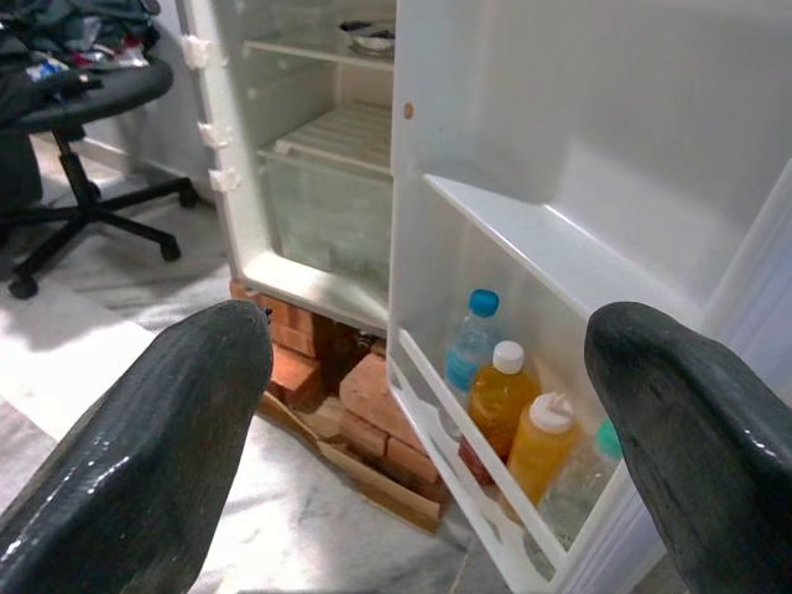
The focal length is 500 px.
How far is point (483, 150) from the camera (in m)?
0.49
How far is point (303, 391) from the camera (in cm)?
98.6
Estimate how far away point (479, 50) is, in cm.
44.4
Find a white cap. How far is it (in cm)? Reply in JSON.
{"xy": [510, 355], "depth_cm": 49.4}
